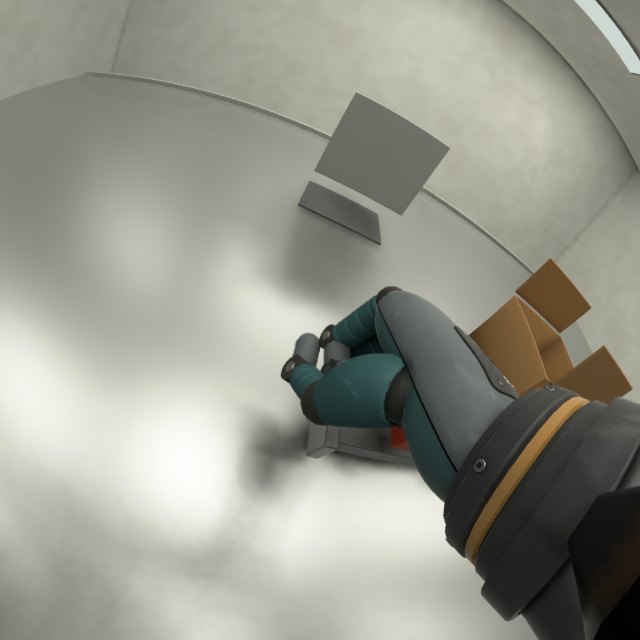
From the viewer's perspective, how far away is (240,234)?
39.2 cm

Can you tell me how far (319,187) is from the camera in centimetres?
59.4

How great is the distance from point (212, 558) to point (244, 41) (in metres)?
4.143

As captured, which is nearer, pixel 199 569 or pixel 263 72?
pixel 199 569

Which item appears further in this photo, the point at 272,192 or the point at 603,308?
the point at 603,308

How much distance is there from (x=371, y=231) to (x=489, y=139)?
12.038 ft

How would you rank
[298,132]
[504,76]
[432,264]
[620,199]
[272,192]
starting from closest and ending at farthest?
1. [272,192]
2. [432,264]
3. [298,132]
4. [504,76]
5. [620,199]

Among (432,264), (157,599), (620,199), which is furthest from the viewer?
(620,199)

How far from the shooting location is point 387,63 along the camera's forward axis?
2305 mm

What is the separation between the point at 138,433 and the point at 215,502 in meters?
0.083

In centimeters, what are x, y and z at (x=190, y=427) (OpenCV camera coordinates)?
(-10.9, 9.0, 21.3)

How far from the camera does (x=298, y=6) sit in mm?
1846

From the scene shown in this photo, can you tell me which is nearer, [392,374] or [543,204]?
[392,374]

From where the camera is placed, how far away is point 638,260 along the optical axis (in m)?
2.117

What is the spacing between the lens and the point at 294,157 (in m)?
0.687

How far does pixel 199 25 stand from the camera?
197.2 cm

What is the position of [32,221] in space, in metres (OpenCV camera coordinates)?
(-0.392, -0.134, 0.234)

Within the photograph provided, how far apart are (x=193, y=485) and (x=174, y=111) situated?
0.938m

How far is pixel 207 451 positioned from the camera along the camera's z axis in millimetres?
208

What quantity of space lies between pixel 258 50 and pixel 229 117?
9.915ft

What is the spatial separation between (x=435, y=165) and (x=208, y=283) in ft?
1.332

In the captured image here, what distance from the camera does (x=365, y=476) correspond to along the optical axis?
252 mm

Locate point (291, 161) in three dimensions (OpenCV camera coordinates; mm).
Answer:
(-73, -406, 658)
